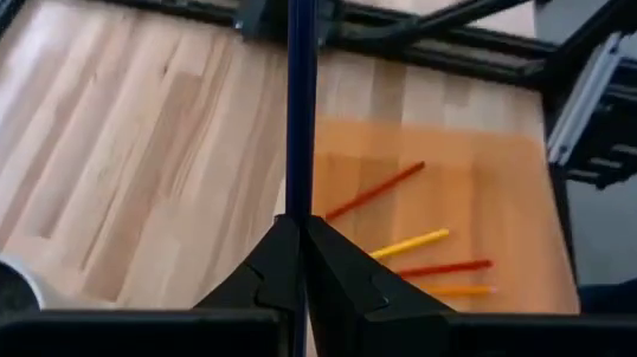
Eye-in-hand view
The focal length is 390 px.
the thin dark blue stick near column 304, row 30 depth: 9.4 centimetres.
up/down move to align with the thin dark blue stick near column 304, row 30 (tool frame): 5.5 centimetres up.
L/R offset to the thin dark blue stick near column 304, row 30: 0.2 centimetres to the left.
